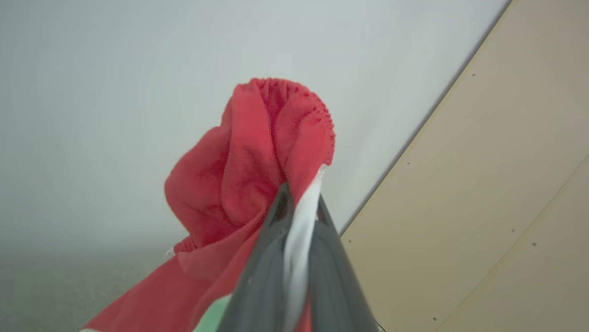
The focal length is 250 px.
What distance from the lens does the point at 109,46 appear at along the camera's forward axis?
1.016ft

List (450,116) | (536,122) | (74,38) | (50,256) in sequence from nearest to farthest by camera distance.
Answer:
(74,38) → (50,256) → (536,122) → (450,116)

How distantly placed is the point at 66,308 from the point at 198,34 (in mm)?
385

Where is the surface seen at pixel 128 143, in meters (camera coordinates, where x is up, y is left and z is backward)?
(0.036, 0.260, -0.381)

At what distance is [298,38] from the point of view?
1.571 ft

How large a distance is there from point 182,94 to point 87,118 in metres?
0.134

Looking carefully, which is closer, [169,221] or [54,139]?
[54,139]

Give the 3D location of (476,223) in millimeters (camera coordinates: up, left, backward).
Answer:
(-166, -522, -686)

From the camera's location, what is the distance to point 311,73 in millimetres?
537

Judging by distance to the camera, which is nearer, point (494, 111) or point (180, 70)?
point (180, 70)

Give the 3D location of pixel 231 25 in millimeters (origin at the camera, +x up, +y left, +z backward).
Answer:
(220, 99, -395)

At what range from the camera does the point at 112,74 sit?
1.071 ft

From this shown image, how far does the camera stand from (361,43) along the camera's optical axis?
574mm

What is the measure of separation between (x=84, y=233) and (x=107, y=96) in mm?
241

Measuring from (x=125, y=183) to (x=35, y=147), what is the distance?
128 mm

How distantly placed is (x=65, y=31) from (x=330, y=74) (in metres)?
0.455

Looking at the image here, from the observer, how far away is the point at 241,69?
1.466ft

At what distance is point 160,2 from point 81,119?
187 mm

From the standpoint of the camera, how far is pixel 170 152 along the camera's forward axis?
0.437m

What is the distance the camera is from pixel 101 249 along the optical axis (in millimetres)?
432

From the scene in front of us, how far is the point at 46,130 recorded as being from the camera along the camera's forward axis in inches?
11.91

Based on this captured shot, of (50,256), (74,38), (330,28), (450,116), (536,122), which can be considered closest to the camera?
(74,38)

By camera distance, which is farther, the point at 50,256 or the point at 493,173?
the point at 493,173
